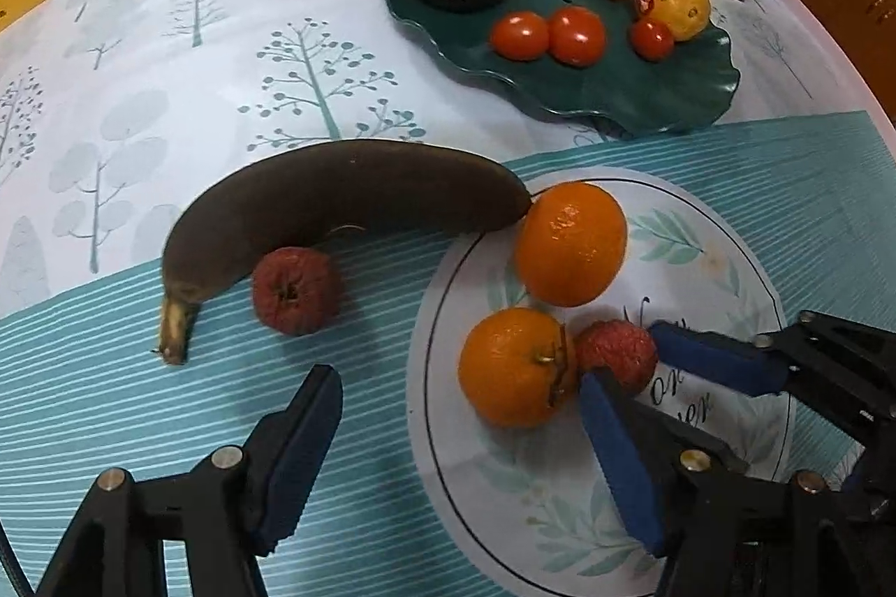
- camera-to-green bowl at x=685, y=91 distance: 215 mm
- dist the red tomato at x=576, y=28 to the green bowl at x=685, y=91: 81 mm
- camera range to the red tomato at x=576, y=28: 191 mm
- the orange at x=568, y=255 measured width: 37 mm
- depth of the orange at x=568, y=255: 134 mm
